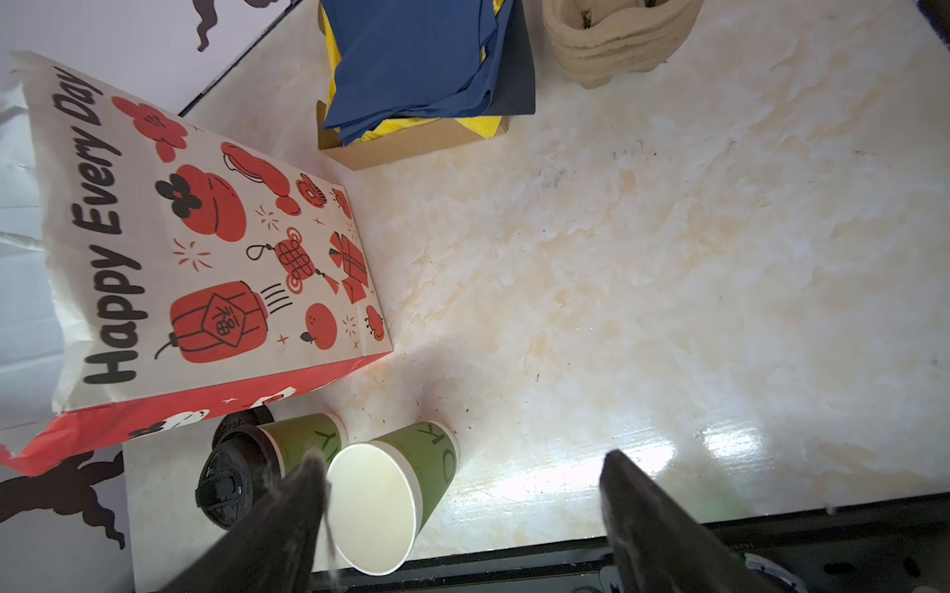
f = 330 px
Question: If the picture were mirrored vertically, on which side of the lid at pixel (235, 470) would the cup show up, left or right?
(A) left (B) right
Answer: B

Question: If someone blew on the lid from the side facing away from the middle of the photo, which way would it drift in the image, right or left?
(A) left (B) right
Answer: B

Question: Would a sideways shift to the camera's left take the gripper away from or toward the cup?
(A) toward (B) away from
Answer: A

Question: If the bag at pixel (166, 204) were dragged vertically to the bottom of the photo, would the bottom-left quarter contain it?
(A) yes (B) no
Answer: A

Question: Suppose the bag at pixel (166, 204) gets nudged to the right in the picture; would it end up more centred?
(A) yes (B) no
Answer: A

